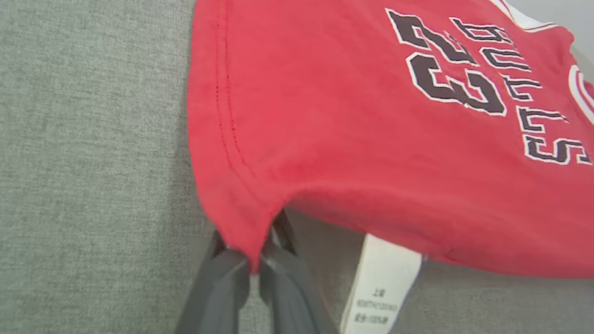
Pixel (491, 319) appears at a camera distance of 7in.
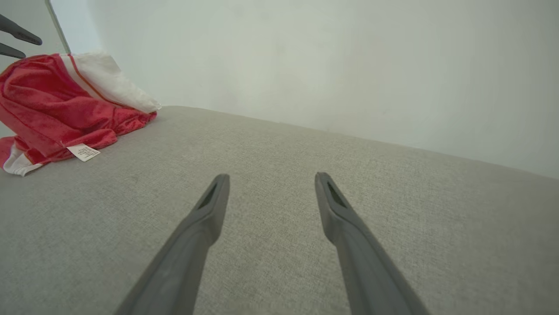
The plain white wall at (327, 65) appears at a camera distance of 19in.
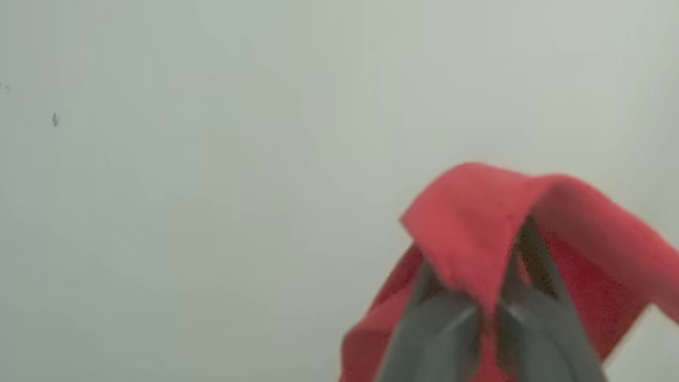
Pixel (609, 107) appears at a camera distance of 23in.
